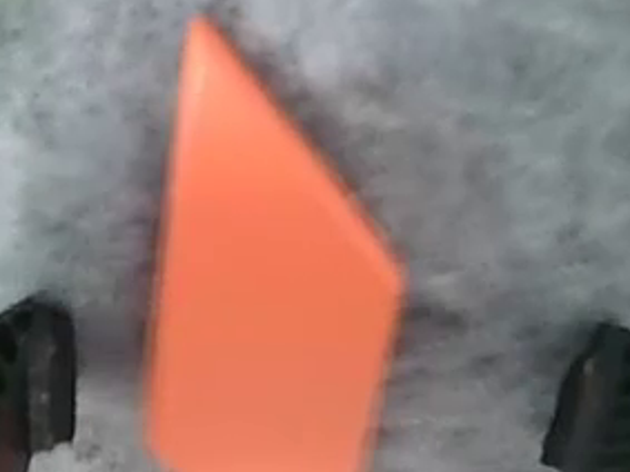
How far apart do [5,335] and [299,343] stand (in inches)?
1.41

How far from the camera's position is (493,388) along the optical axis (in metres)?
0.14

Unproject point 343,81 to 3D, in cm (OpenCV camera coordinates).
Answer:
(0.3, -1.8, 12.1)

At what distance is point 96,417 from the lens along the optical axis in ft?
0.46

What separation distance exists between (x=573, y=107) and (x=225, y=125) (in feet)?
0.14

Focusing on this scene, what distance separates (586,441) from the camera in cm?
11.1

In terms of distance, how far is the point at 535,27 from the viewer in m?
0.12

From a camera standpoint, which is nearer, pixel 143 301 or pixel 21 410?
pixel 21 410

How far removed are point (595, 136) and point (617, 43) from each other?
0.038 feet

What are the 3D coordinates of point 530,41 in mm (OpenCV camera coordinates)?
(25, -23, 121)

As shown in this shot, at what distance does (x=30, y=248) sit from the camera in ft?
0.41

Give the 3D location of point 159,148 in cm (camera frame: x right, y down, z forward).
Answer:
(-1.9, -1.1, 12.2)

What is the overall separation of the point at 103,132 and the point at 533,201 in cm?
5.4

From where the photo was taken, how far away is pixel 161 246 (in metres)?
0.13

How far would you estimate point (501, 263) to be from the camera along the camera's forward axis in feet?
0.44

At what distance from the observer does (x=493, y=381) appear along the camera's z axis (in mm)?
144

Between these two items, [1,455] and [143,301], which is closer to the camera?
[1,455]

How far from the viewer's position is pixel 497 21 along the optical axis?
0.12 m

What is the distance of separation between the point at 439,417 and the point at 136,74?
0.06 m
